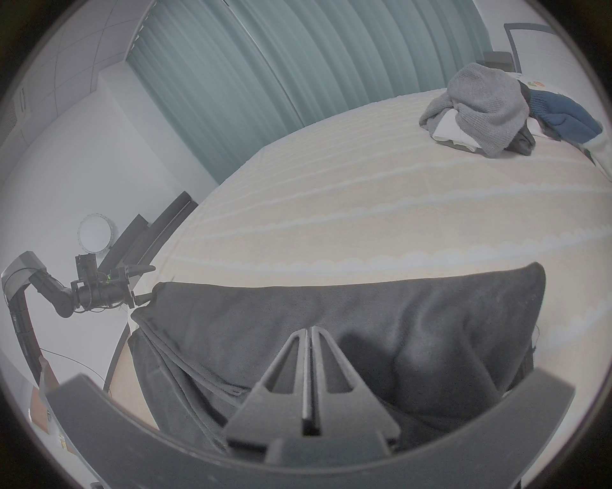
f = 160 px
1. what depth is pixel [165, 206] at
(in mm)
1713mm.
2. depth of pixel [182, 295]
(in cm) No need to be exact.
27cm.
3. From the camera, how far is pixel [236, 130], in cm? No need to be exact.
156cm.
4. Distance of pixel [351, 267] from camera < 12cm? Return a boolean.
False
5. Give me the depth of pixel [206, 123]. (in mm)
1537mm.
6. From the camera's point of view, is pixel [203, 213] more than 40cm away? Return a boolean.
True
